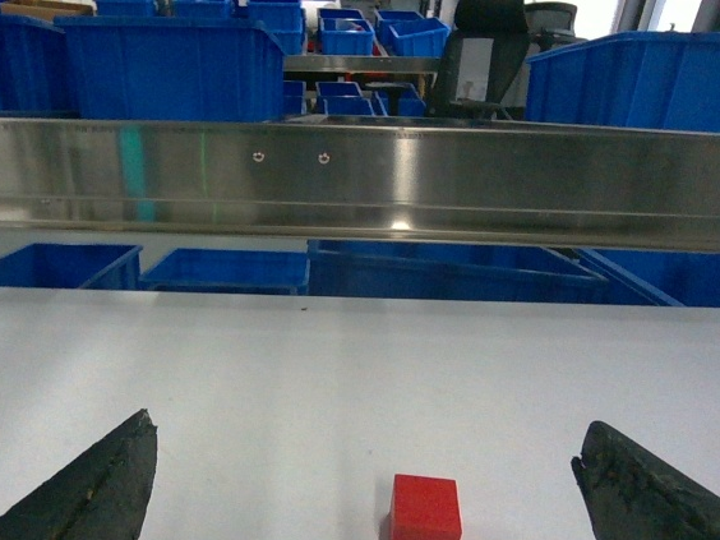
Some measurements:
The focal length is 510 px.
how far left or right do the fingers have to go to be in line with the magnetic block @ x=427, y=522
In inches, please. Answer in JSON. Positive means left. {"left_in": -1.7}
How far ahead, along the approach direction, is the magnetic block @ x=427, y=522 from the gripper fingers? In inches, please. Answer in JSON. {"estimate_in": 4.0}
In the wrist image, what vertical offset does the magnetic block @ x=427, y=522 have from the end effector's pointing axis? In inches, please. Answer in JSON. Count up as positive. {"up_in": -6.2}
